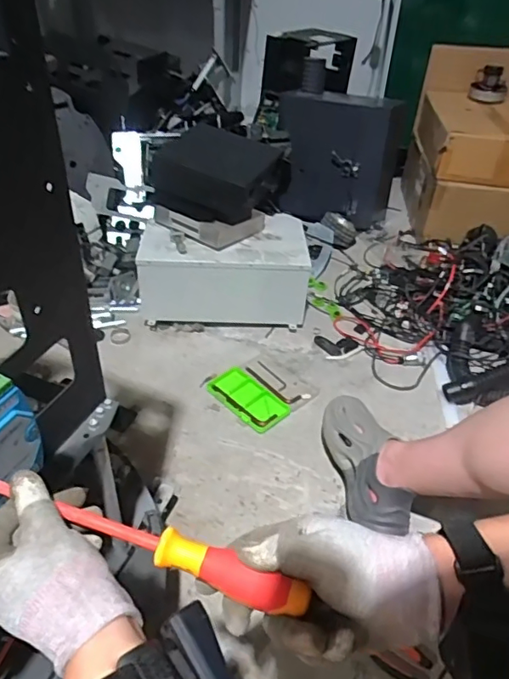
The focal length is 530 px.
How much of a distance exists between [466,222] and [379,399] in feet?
2.61

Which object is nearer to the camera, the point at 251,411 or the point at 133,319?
the point at 251,411

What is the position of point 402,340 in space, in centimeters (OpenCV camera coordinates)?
(38.5, 0.2, 138.6)

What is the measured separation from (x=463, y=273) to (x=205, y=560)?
51.38 inches

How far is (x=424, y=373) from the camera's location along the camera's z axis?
4.265ft

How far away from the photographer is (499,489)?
743 mm

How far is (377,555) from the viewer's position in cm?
34.3

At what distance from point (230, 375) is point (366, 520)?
1.538ft

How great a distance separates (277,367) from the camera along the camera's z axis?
1298 mm

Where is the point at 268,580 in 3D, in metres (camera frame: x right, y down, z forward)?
(0.009, 0.161, 0.356)

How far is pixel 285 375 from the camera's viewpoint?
1.27m

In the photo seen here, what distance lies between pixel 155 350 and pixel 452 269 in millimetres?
854

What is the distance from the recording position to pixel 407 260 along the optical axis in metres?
1.67

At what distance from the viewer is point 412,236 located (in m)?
1.79

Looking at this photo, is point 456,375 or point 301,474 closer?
point 301,474

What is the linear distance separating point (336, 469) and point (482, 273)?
733mm

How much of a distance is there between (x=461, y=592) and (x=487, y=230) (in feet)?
4.78

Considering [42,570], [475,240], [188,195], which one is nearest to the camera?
[42,570]

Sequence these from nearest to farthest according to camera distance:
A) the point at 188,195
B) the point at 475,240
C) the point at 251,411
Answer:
1. the point at 251,411
2. the point at 188,195
3. the point at 475,240

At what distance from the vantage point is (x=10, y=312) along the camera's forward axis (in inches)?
17.74

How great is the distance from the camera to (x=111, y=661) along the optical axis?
0.32 meters

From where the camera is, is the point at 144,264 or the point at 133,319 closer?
the point at 144,264

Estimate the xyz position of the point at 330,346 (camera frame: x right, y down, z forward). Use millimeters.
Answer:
(195, 17, 1358)
